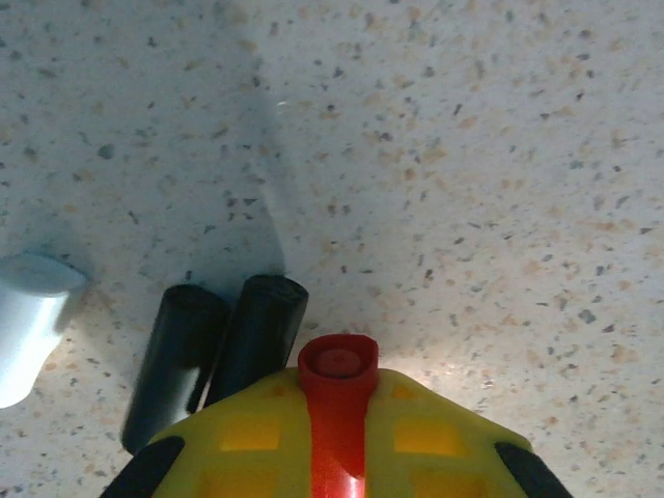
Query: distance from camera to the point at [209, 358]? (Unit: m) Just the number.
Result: 0.090
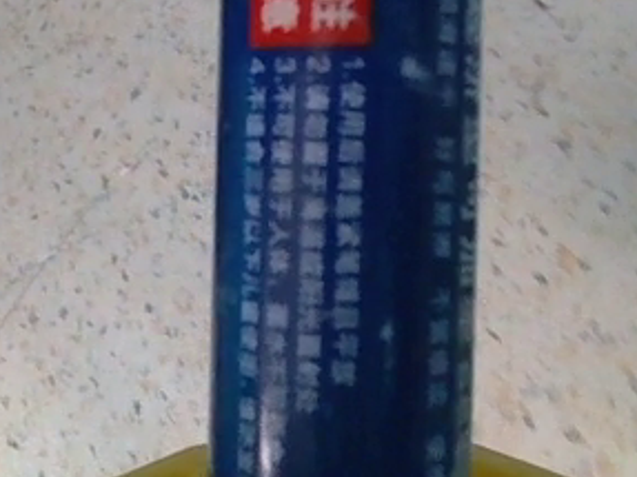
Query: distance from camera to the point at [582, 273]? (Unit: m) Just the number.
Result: 0.168
